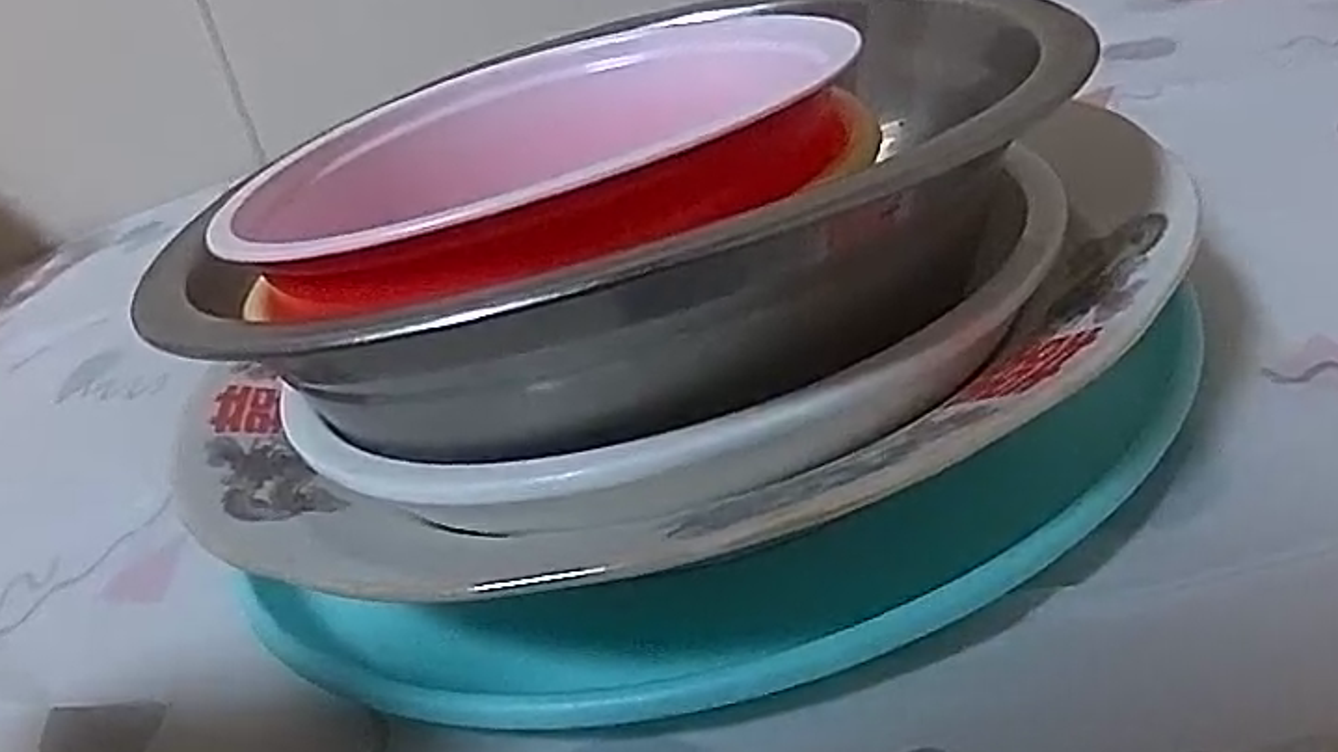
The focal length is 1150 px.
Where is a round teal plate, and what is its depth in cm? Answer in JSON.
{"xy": [788, 615], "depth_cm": 15.9}
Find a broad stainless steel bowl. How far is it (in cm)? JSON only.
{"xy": [735, 311], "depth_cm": 14.1}
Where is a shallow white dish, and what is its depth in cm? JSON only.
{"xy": [674, 471], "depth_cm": 14.7}
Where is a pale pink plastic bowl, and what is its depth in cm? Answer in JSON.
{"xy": [477, 144], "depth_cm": 21.2}
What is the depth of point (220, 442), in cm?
19.1
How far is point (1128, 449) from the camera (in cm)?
17.3
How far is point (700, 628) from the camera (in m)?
0.160
